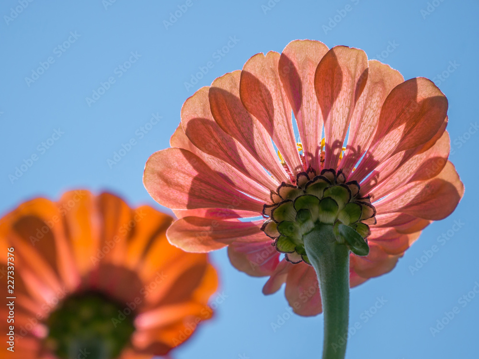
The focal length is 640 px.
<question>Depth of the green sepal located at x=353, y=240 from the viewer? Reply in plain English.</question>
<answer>I'd estimate 12.3 centimeters.</answer>
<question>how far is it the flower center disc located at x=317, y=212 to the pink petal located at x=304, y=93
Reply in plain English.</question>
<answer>Approximately 2.6 centimeters.</answer>
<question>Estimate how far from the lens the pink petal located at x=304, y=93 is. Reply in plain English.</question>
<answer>13.7 centimeters from the camera.</answer>
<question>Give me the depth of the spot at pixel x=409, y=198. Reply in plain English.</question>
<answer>Approximately 13.8 centimeters.</answer>
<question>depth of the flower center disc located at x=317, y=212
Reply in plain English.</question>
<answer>The depth is 13.5 centimeters.</answer>
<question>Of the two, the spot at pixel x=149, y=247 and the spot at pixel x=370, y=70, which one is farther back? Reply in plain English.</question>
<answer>That's the spot at pixel x=370, y=70.</answer>
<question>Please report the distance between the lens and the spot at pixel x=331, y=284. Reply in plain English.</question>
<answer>It's roughly 12.2 centimeters from the lens.</answer>
